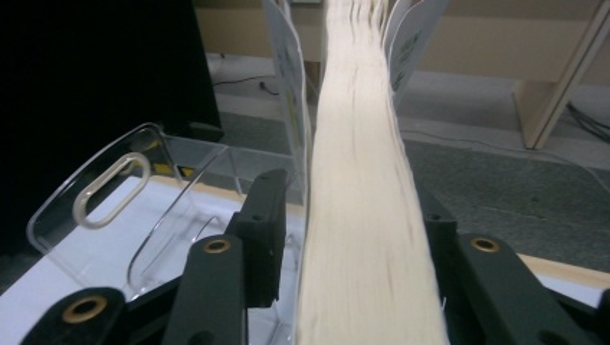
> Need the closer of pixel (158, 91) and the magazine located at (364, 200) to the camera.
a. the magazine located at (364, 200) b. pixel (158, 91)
a.
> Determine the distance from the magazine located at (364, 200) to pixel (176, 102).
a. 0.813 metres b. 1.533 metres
b.
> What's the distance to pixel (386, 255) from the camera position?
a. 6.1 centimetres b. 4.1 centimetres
a.
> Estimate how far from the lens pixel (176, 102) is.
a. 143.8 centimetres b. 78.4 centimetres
a.
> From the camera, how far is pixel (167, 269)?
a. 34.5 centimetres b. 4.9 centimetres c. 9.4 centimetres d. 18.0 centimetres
a.
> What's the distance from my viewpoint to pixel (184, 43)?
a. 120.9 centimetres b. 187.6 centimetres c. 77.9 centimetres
a.
